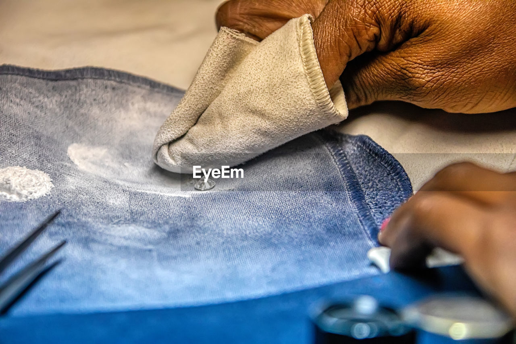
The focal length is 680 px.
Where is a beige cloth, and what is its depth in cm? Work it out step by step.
Position in the image: (248, 100)
Endpoints: (154, 156), (318, 61)
Apparent size = sqrt((318 - 154)**2 + (156 - 61)**2) = 190 px
Actual size ~ 8.8 cm
Depth = focal length * actual size / apparent size = 680 * 8.8 / 190 = 31.5 cm
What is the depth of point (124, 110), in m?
0.38
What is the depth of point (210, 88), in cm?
32.9
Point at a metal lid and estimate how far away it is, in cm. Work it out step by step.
Position in the image: (360, 320)
Endpoints: (315, 317), (409, 328)
Apparent size = sqrt((409 - 315)**2 + (328 - 317)**2) = 95 px
Actual size ~ 3.1 cm
Depth = focal length * actual size / apparent size = 680 * 3.1 / 95 = 22.2 cm
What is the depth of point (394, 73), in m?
0.32
